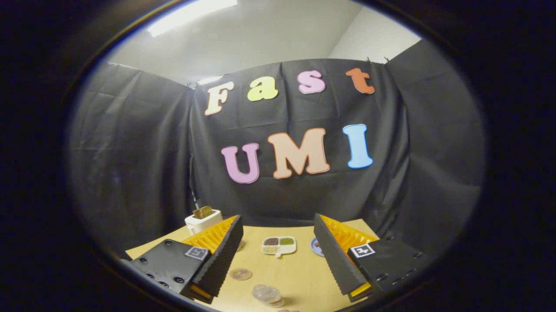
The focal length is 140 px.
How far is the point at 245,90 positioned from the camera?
3.103 feet

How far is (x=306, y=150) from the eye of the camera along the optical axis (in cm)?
85.0

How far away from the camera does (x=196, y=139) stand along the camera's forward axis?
3.526 feet

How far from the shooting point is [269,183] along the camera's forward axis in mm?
922

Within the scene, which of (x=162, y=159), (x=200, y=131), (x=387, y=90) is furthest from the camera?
(x=200, y=131)

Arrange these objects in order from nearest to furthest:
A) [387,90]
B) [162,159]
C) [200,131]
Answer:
[387,90], [162,159], [200,131]

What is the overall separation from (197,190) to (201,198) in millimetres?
96

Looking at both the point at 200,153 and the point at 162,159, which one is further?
the point at 200,153

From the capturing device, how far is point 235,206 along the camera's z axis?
100.9cm

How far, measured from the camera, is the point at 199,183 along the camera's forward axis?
1091 millimetres

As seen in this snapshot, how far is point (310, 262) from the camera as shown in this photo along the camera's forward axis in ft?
1.329

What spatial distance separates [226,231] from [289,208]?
845mm

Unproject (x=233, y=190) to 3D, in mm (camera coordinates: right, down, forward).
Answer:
(-358, 244, 1004)

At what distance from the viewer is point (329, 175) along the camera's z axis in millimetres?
819

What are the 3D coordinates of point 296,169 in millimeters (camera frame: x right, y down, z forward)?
(94, 57, 868)

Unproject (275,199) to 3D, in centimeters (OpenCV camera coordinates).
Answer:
(-3.9, 28.6, 91.4)

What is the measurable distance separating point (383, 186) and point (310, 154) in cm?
53.8

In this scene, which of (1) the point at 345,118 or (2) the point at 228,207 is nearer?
(1) the point at 345,118

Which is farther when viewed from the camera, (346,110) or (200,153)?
(200,153)

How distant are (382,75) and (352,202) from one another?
3.608 ft

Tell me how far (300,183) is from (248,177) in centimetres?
35.8

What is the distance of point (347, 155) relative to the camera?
787mm

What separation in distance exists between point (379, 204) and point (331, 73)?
1.085 metres
